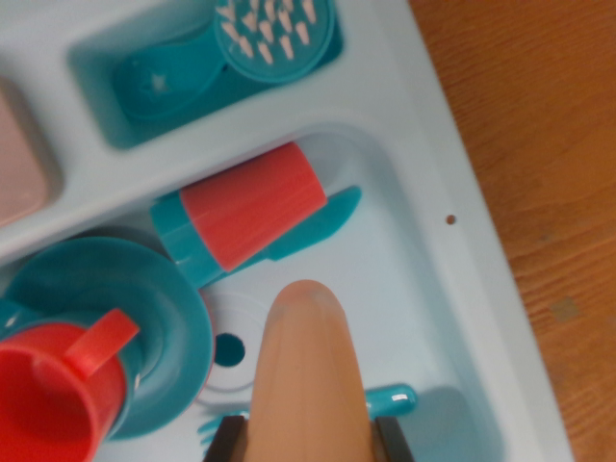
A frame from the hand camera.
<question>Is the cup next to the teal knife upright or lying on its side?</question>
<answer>Lying on its side.</answer>
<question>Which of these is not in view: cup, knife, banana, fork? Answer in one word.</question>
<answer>Banana</answer>
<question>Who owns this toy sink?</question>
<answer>Can't tell from the photo.</answer>
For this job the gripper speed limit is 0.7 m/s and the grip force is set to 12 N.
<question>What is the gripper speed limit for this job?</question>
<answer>0.7 m/s</answer>
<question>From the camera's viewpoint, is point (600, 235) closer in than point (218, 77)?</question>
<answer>no</answer>
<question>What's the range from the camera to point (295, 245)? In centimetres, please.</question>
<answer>Estimated at 27.6 cm.</answer>
